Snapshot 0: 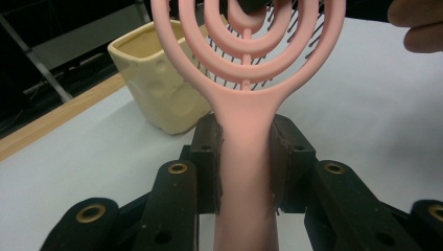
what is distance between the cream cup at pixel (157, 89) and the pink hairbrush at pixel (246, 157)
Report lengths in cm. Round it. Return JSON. {"value_cm": 18}
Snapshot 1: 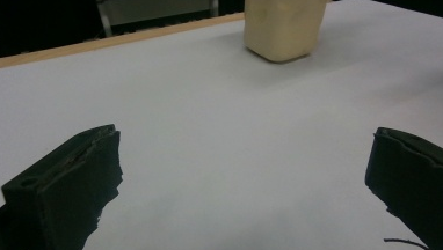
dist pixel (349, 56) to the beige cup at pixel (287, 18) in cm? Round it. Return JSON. {"value_cm": 12}
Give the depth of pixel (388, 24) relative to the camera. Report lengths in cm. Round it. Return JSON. {"value_cm": 45}
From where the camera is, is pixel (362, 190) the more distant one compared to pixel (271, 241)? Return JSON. {"value": true}
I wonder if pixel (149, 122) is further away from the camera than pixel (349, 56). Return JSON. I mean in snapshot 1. {"value": false}
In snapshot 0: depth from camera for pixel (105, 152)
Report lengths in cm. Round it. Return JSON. {"value_cm": 29}
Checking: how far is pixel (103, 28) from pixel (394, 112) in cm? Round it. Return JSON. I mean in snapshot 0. {"value_cm": 170}
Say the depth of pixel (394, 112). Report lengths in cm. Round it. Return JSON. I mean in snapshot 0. {"value_cm": 26}
